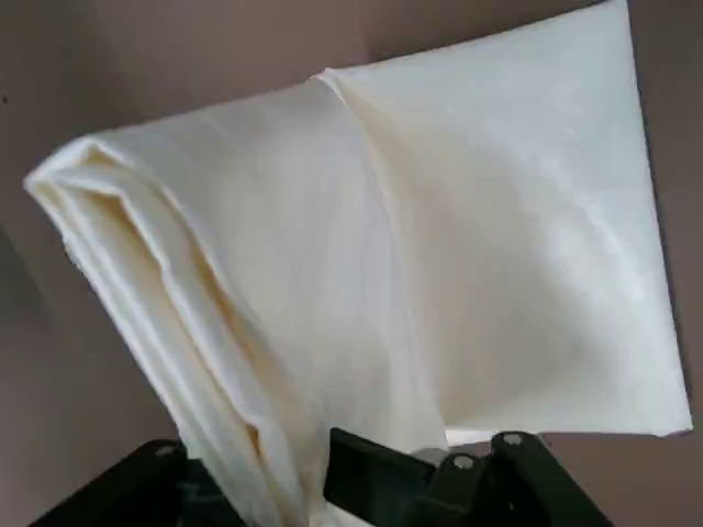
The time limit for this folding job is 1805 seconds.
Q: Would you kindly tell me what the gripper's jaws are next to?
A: The gripper's jaws are next to the folded part of a pale cloth.
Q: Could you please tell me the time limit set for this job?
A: The time limit for this job is 1805 seconds.
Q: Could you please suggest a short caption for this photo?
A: Robot gripper handling folded cream fabric
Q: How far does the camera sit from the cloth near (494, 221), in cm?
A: 25.7
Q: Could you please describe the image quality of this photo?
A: Somewhat soft and slightly blurry
